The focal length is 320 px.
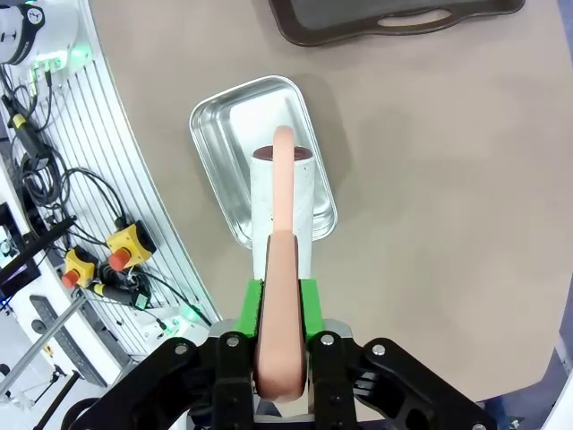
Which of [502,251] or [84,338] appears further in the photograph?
[84,338]

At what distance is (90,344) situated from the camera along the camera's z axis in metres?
0.867

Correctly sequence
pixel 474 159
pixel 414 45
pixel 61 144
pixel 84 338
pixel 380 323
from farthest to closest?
pixel 84 338 > pixel 61 144 > pixel 380 323 > pixel 474 159 > pixel 414 45

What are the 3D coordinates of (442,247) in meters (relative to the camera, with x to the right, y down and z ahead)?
(0.209, 0.036, 0.402)

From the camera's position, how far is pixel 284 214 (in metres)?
0.176

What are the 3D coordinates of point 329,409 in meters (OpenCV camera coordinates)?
(0.011, 0.050, 0.075)

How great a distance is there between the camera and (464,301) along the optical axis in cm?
43.1

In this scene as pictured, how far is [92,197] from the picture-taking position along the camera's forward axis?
65.7 cm

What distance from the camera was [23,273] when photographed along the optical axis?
0.728m

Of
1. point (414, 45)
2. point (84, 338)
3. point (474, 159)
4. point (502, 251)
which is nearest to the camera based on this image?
point (414, 45)

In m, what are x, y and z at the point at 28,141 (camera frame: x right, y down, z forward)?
(-0.613, -0.188, 0.571)

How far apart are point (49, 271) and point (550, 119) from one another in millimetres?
1162

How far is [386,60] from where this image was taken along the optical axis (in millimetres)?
319

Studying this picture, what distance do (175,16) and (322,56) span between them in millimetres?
195

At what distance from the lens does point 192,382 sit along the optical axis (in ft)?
0.309

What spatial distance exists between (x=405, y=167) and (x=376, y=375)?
31.6 cm

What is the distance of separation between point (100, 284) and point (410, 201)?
0.760 m

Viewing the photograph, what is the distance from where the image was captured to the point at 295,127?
37.1cm

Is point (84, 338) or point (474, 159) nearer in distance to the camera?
point (474, 159)

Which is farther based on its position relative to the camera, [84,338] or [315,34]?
[84,338]

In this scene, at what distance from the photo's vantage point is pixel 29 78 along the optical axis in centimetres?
47.4

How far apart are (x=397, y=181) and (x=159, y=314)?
2.181 feet

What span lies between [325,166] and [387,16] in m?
0.192
